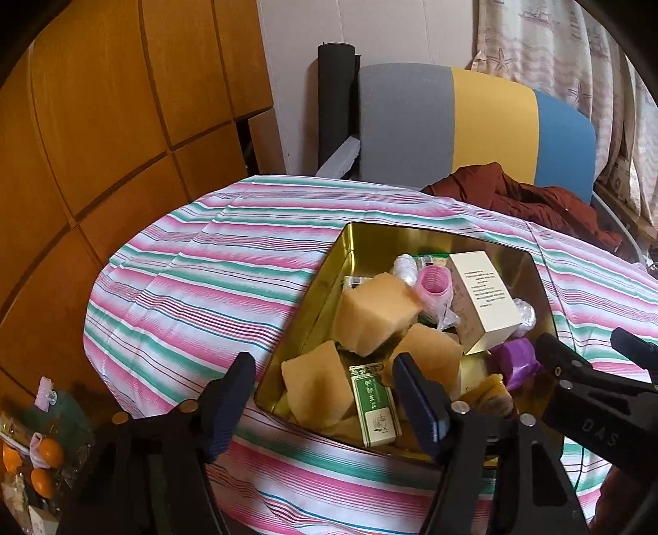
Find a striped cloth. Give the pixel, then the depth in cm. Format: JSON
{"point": [197, 272], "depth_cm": 39.4}
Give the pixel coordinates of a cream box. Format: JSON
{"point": [481, 305]}
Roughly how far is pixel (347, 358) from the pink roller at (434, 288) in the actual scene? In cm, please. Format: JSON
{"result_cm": 11.1}
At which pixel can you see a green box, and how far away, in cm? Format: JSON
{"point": [374, 405], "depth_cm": 18.5}
